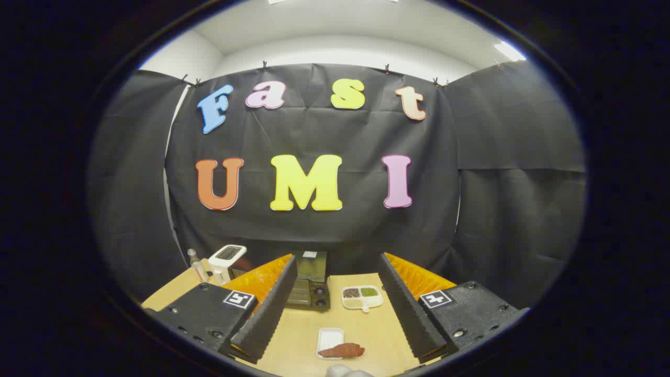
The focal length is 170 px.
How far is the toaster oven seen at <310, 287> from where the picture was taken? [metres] 0.415 m.
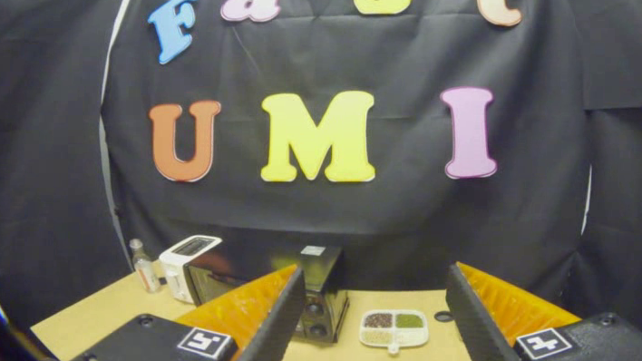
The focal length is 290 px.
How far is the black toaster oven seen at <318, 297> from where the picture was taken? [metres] 0.503 m.
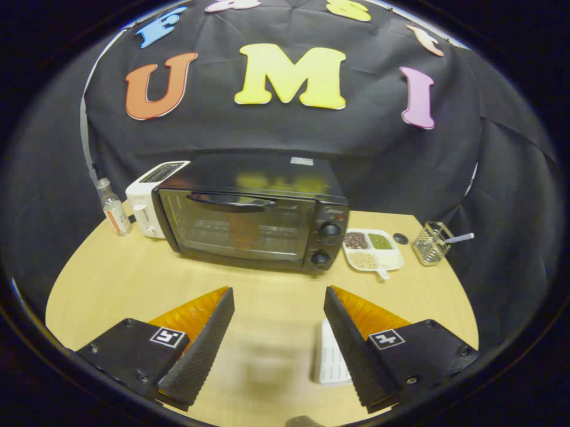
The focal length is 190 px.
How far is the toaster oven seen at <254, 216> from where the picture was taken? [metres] 0.299 m.
